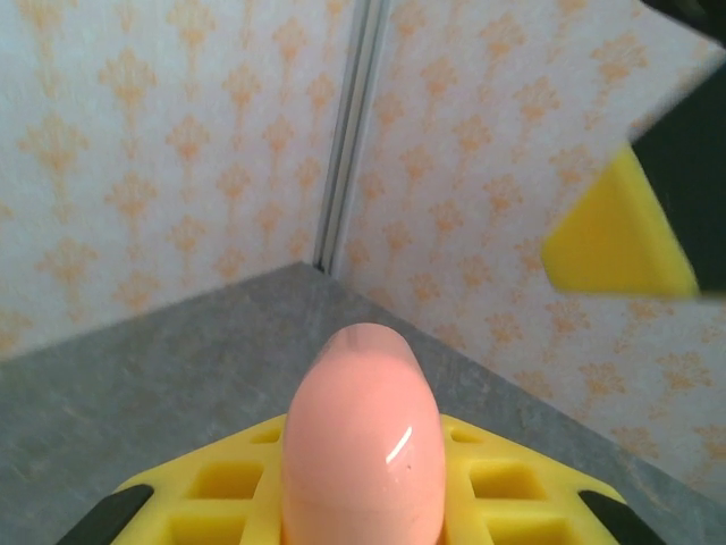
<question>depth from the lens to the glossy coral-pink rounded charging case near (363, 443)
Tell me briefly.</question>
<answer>Somewhere near 5.7 centimetres.</answer>
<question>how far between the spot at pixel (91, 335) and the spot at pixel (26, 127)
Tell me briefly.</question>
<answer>Roughly 24.0 centimetres in a straight line.</answer>
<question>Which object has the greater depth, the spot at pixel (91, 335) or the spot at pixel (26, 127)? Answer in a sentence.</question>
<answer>That's the spot at pixel (91, 335).</answer>
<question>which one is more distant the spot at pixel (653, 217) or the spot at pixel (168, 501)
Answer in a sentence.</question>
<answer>The spot at pixel (653, 217) is further away.</answer>
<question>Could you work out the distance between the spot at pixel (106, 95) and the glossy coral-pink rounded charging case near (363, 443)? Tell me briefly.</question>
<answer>approx 49.4 centimetres</answer>
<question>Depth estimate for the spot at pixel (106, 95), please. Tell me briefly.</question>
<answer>Roughly 43.6 centimetres.</answer>
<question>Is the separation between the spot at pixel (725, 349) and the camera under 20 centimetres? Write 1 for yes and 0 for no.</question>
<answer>0</answer>
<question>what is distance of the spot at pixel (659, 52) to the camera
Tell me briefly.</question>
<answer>46.9 centimetres from the camera.</answer>
